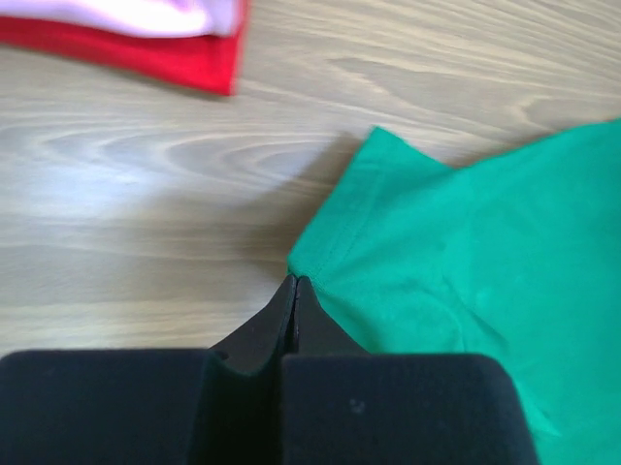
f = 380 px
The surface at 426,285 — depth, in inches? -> About 10.8 inches.
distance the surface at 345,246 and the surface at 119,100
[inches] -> approx 6.3 inches
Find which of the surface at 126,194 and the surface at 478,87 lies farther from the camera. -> I think the surface at 478,87.
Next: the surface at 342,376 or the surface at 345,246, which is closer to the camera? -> Pretty sure it's the surface at 342,376.
